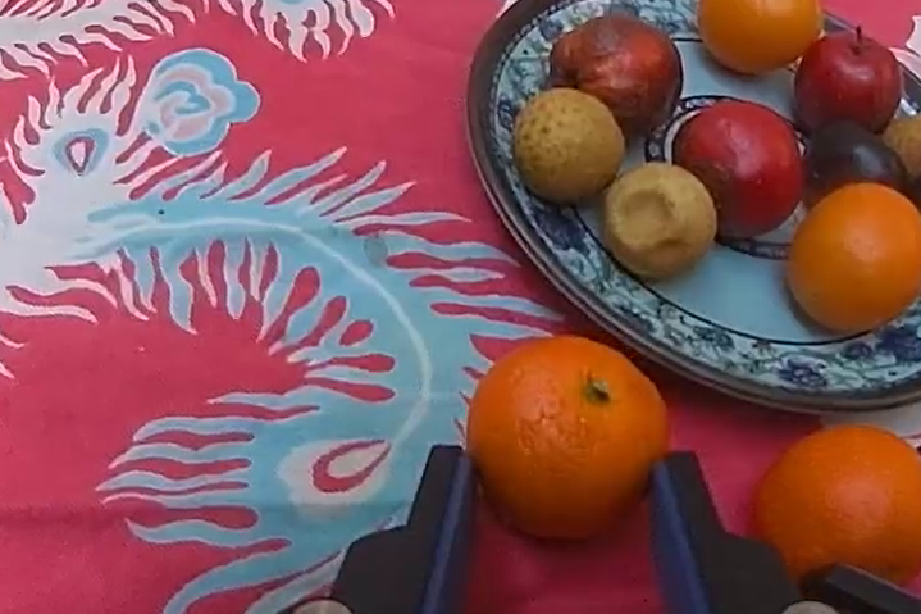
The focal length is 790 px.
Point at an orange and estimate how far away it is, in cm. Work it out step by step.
Position in the image: (562, 421)
Endpoints: (514, 526), (609, 347)
Apparent span = √((609 − 514)² + (526 − 347)²) = 203 px
True span ≈ 3.4 cm
Distance from the camera = focal length × true span ÷ apparent span = 790 × 3.4 ÷ 203 = 13.2 cm
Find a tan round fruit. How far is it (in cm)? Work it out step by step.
Position in the image: (655, 212)
Endpoints: (605, 242), (710, 198)
Apparent span = √((710 − 605)² + (242 − 198)²) = 114 px
True span ≈ 2.3 cm
Distance from the camera = focal length × true span ÷ apparent span = 790 × 2.3 ÷ 114 = 15.9 cm
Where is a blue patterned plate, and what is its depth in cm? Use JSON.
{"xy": [726, 327], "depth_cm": 16.6}
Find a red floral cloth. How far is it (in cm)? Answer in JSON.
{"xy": [136, 269], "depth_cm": 14.9}
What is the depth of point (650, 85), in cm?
17.3
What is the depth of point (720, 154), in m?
0.164
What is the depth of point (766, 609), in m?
0.081
